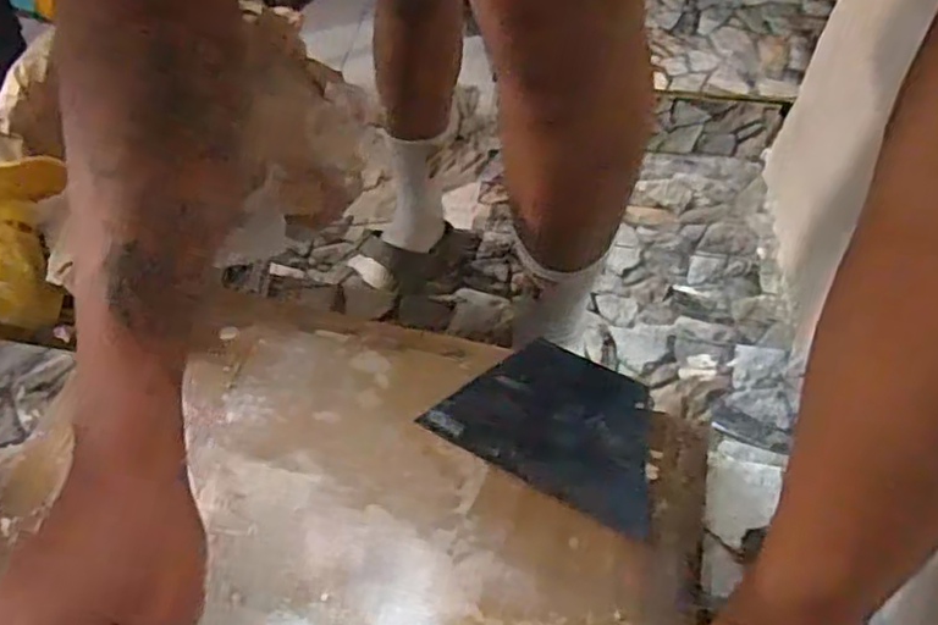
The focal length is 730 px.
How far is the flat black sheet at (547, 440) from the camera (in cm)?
45.6
